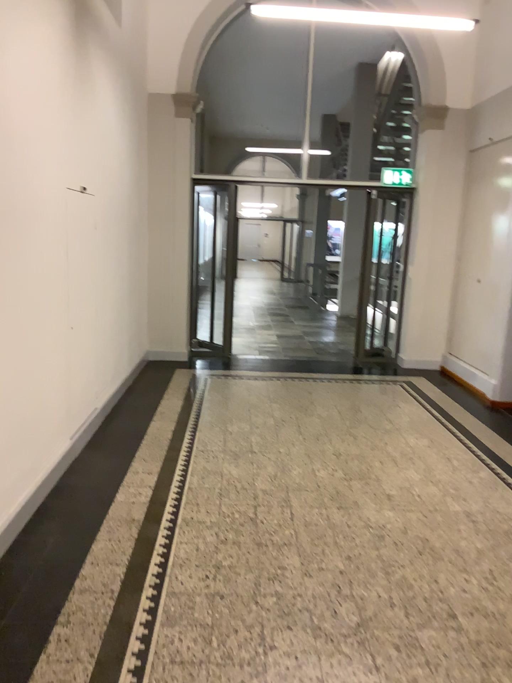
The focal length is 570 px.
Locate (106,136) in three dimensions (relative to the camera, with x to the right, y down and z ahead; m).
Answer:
(-1.12, -1.49, 4.26)

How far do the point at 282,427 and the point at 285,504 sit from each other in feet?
4.31

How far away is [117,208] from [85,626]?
135 inches

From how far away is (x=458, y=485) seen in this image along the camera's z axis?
361cm

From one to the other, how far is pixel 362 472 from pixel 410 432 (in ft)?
3.23

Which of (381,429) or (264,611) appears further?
(381,429)

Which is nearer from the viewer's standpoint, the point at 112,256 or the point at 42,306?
the point at 42,306

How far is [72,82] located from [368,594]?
3.16 meters

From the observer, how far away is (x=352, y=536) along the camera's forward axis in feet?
9.66

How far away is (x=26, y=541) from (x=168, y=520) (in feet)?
2.30

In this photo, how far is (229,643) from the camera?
7.00 ft

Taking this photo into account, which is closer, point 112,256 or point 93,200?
point 93,200

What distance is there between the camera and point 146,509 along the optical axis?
10.2ft

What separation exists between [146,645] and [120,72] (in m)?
4.33

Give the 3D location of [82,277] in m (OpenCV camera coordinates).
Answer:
(-1.14, -0.37, 3.75)

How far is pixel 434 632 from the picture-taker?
2234 millimetres

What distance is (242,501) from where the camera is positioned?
326 centimetres

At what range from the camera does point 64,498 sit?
315cm

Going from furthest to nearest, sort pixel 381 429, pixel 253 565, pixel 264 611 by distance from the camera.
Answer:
1. pixel 381 429
2. pixel 253 565
3. pixel 264 611

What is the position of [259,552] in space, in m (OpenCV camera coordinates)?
(0.02, 1.06, 2.75)

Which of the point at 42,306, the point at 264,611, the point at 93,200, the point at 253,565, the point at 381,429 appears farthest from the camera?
the point at 381,429

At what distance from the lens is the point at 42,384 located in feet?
9.97

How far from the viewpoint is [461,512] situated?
3252mm
